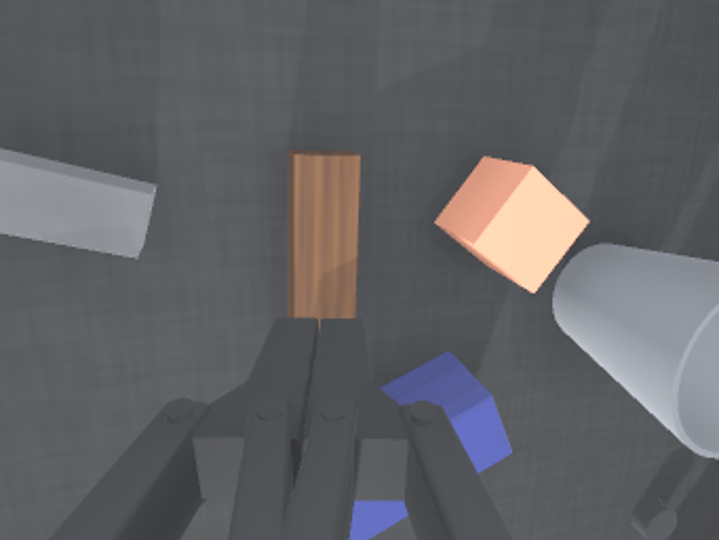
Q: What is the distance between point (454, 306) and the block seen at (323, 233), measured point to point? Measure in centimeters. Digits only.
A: 9.7
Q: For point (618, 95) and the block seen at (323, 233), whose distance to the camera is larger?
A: point (618, 95)
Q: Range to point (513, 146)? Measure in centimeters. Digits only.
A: 26.2
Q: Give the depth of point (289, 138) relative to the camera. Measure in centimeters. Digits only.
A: 23.0
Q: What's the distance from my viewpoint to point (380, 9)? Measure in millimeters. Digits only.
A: 222
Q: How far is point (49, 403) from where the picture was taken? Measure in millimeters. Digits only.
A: 240
